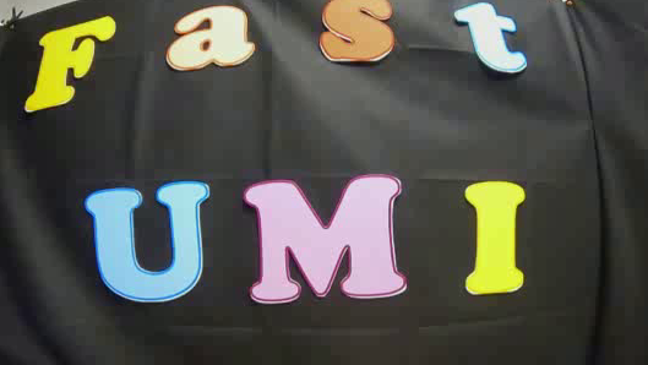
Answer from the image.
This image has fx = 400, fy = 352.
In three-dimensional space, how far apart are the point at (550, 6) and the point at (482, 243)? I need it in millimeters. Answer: 1035
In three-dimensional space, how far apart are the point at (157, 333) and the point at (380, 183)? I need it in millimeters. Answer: 681
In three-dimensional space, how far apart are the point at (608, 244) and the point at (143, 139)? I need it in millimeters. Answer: 1309
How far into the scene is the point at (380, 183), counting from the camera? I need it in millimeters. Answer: 932
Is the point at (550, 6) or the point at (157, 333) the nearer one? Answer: point at (157, 333)
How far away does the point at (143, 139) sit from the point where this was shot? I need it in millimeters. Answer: 904
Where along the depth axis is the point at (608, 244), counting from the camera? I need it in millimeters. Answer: 923
